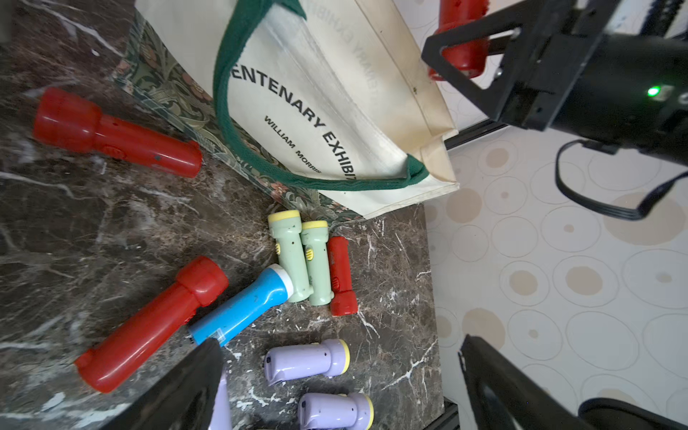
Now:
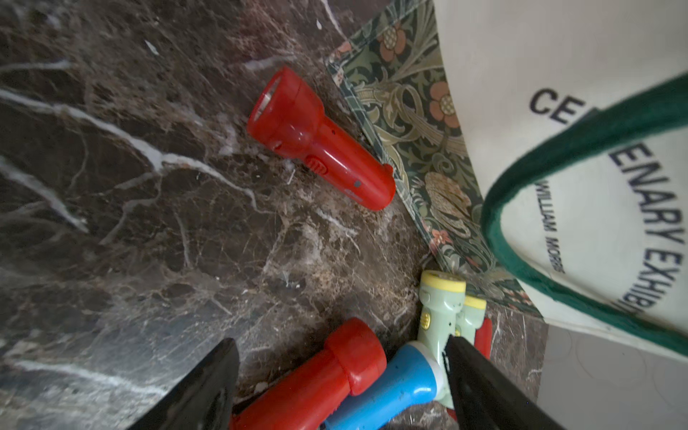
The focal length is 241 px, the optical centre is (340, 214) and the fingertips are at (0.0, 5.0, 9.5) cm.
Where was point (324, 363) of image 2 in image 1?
[171, 291]
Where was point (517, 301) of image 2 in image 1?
[341, 212]
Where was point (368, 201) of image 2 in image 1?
[178, 169]
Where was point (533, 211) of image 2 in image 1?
[278, 138]
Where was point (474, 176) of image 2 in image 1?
[243, 129]
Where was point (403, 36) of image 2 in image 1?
[150, 48]
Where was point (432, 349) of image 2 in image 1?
[286, 266]
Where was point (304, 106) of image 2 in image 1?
[73, 109]
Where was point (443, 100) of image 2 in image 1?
[193, 84]
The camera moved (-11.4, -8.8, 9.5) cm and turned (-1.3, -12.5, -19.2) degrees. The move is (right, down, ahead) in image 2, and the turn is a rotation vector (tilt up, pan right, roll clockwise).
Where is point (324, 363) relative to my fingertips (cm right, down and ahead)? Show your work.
In image 1: (171, 291)
Lens distortion: small
Corrected for the turn = (171, 291) rotated by (1.3, 12.5, 19.2) degrees = (227, 232)
Disparity in y = 232 − 363 = -131 px
Pixels from centre = 232 − 214 = 18 px
Depth = (focal length × move down − pixels from centre × move ahead) ÷ disparity = (241 × (-8.8) − 18 × 9.5) ÷ (-131) = (-2120.8 − 171) ÷ (-131) = -2291.8 ÷ (-131) = 17.5 cm
Right of the camera ≈ -1.1 cm
Down from the camera ≈ 10.1 cm
From the fingertips = (right, down, depth) − fingertips = (-1.1, 10.1, 17.5) − (0.0, 5.0, 9.5) = (-1.1, 5.1, 8.0) cm
Would the fingertips close on that exact spot? no
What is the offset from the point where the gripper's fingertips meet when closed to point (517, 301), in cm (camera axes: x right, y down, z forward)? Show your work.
In image 1: (341, 212)
Lens distortion: small
Corrected for the turn = (341, 212) rotated by (1.3, 12.5, 19.2) degrees = (395, 216)
Disparity in x = 395 − 517 = -122 px
Pixels from centre = 395 − 340 = 55 px
Depth = (focal length × move right − pixels from centre × move ahead) ÷ disparity = (241 × (-11.4) − 55 × 9.5) ÷ (-122) = (-2747.4 − 522.5) ÷ (-122) = -3269.9 ÷ (-122) = 26.8 cm
Right of the camera ≈ 19.7 cm
Down from the camera ≈ 9.1 cm
From the fingertips = (right, down, depth) − fingertips = (19.7, 9.1, 26.8) − (0.0, 5.0, 9.5) = (19.7, 4.1, 17.3) cm
Would the fingertips close on that exact spot? no
